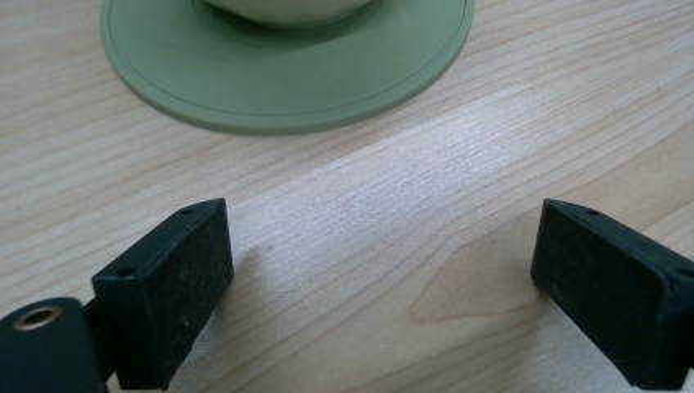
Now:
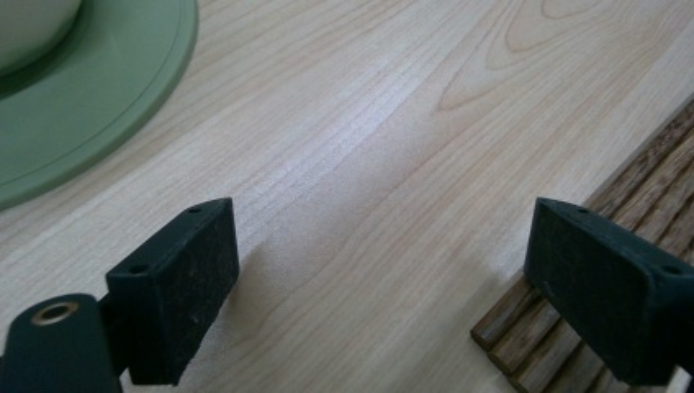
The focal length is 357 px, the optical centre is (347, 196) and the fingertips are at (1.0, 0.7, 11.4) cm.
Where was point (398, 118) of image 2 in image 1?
[683, 137]
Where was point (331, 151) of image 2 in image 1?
[609, 153]
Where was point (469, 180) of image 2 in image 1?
out of view
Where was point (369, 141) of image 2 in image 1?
[649, 153]
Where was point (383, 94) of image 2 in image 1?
[665, 110]
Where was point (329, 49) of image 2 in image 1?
[603, 58]
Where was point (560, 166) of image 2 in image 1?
out of view
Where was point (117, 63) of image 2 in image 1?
[406, 32]
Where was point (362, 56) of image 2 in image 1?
[638, 70]
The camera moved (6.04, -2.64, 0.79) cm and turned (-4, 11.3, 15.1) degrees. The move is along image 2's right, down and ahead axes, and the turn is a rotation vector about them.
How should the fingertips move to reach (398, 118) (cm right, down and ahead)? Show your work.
In image 1: (683, 137)
Lens distortion: small
Corrected for the turn = (683, 137) rotated by (4, -11.3, -15.1) degrees = (550, 54)
Parallax in x = 550 - 398 = 152 px
Pixels from centre = 550 - 347 = 203 px
Depth = (focal length · move right - pixels from centre · move ahead) / parallax = (357 · 6.04 - 203 · 0.79) / 152 = (2156.28 - 160.37) / 152 = 1995.91 / 152 = 13.1 cm
Right of the camera = (x - centre x) · depth / focal length = (398 - 347) · 13.1 / 357 = 1.9 cm
Down from the camera = (y - centre y) · depth / focal length = (118 - 196) · 13.1 / 357 = -2.9 cm
Offset = (right, down, depth) - fingertips = (1.9, -2.9, 13.1) - (1.0, 0.7, 11.4) = (0.9, -3.6, 1.7) cm
Between the fingers? no
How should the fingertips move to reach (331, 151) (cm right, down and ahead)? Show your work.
In image 1: (609, 153)
Lens distortion: small
Corrected for the turn = (609, 153) rotated by (4, -11.3, -15.1) degrees = (496, 81)
Parallax in x = 496 - 331 = 165 px
Pixels from centre = 496 - 347 = 149 px
Depth = (focal length · move right - pixels from centre · move ahead) / parallax = (357 · 6.04 - 149 · 0.79) / 165 = (2156.28 - 117.71) / 165 = 2038.57 / 165 = 12.4 cm
Right of the camera = (x - centre x) · depth / focal length = (331 - 347) · 12.4 / 357 = -0.6 cm
Down from the camera = (y - centre y) · depth / focal length = (151 - 196) · 12.4 / 357 = -1.6 cm
Offset = (right, down, depth) - fingertips = (-0.6, -1.6, 12.4) - (1.0, 0.7, 11.4) = (-1.6, -2.3, 1.0) cm
Between the fingers? no
